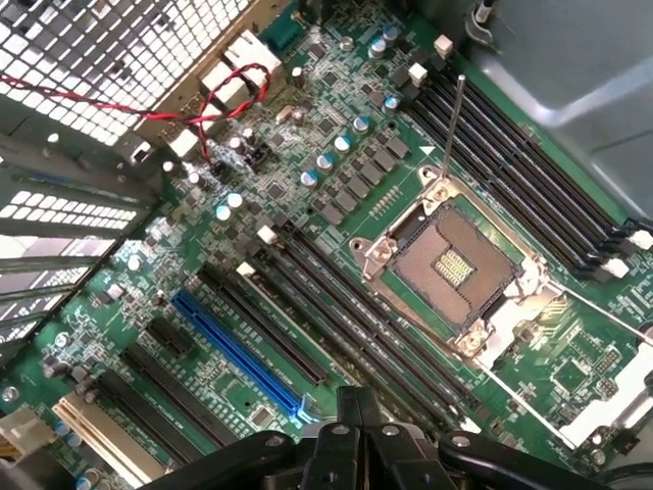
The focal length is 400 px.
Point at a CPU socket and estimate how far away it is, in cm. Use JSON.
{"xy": [460, 268], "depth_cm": 22.6}
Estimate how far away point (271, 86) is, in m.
0.211
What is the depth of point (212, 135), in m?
0.220
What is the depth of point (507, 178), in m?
0.220
